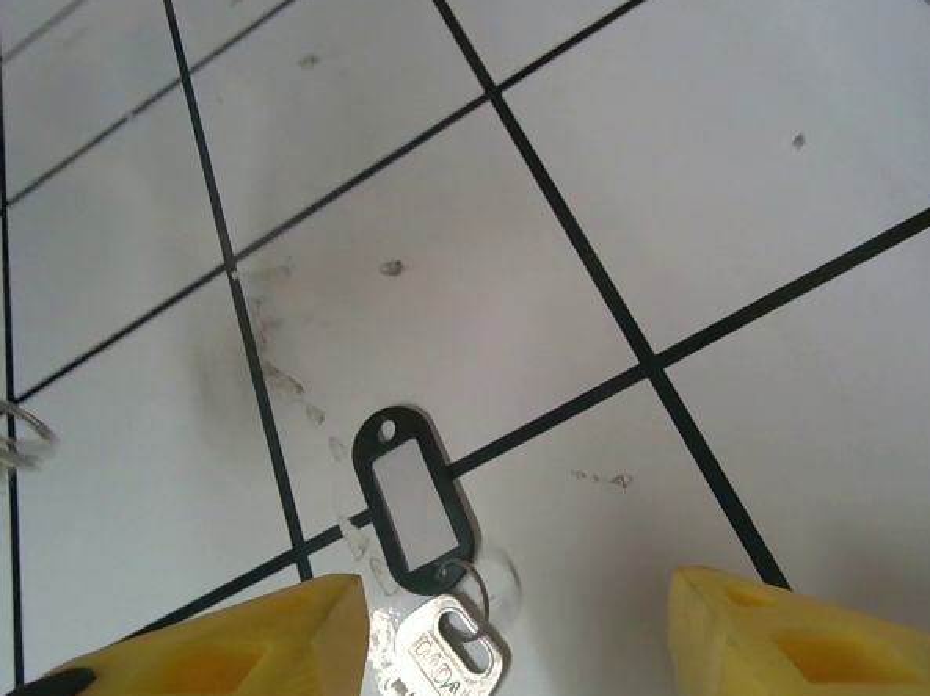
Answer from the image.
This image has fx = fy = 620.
Prompt: How far do the arm's fingertips sit from the black oval tag at [406, 502] (cm)? A rough figure will do. Say it as you would aloud.
Response: Six centimetres

Prompt: From the wrist camera view, is the small silver key at [444, 659] on the gripper's left side? (Y/N)
Response: Y

Prompt: Lateral shift needed to align the end effector with the keys at [421, 579] (cm)? A rough figure will do. Say it as you would aloud.
Response: Left: two centimetres

Prompt: Report the depth value at the keys at [421, 579]. Report lengths in cm. A rough figure will do. Say it as you would aloud.
Response: Fourteen centimetres

